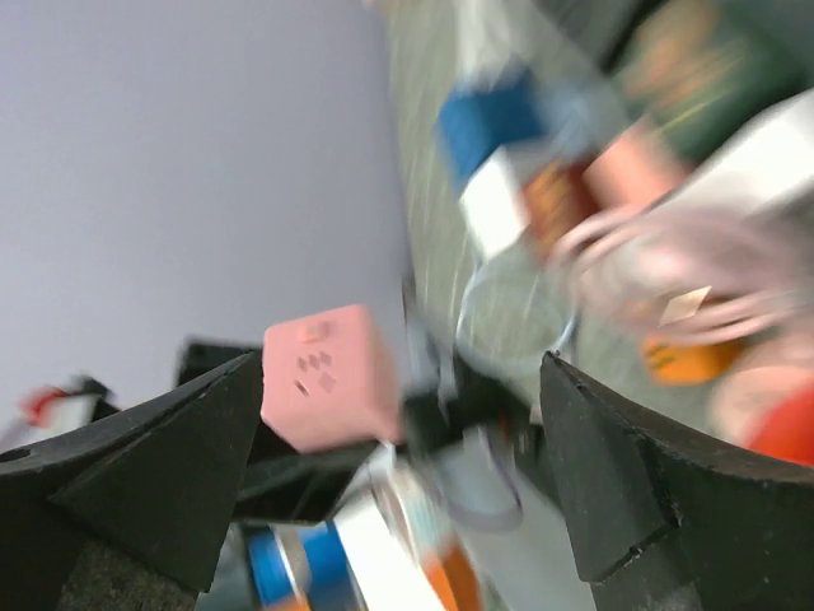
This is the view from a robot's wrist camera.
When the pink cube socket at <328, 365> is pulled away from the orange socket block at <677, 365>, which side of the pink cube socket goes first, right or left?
Left.
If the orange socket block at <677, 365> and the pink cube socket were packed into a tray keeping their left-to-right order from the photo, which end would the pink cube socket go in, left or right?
Left.
